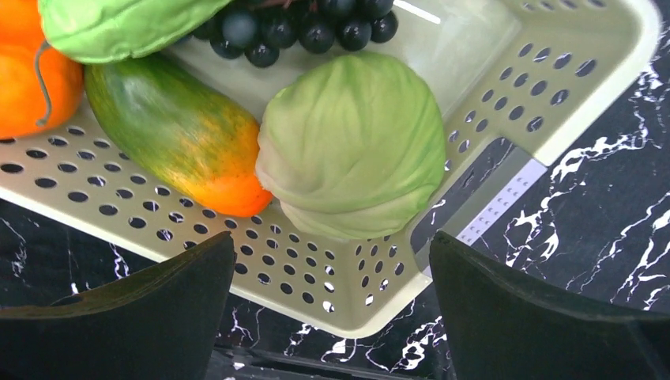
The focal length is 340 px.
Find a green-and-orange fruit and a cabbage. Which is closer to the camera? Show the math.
Green-and-orange fruit: at (182, 134), depth ≈ 17.4 cm
Cabbage: at (355, 142), depth ≈ 15.0 cm
Depths: 15.0 < 17.4
Closer: cabbage
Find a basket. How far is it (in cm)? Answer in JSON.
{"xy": [569, 119], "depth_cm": 14.5}
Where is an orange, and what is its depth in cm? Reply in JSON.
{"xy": [31, 79], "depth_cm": 14.5}
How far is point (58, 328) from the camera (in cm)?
5.4
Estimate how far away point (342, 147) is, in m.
0.150
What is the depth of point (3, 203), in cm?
25.2
